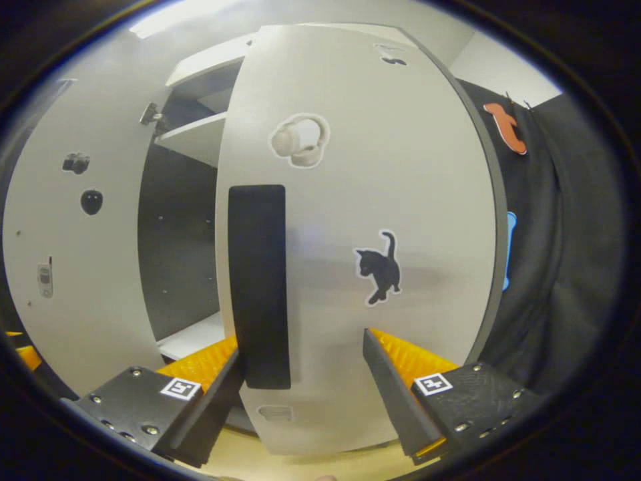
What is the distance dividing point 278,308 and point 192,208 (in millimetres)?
404

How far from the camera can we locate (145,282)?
0.855ft

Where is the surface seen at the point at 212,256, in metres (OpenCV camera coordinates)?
(-0.265, 0.045, 0.478)

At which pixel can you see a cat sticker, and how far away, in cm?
[380,267], 14.9 cm

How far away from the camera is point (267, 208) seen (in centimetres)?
11.0

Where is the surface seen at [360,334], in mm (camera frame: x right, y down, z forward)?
(32, 82, 149)

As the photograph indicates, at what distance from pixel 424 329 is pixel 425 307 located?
2.4cm

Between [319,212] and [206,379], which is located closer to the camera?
[206,379]

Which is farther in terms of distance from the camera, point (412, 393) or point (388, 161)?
point (388, 161)

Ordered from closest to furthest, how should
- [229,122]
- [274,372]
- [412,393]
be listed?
1. [412,393]
2. [274,372]
3. [229,122]

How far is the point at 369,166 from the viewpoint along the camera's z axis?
14.6 centimetres

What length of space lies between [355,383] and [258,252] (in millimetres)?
156

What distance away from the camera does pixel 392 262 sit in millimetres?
149

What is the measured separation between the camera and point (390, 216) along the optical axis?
0.487 ft

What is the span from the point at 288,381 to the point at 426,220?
0.544ft

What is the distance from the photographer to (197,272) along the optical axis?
1.364ft

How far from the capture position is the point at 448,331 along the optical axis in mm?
153

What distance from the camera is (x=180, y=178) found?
351mm

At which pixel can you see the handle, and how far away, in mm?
(257, 280), 110 mm
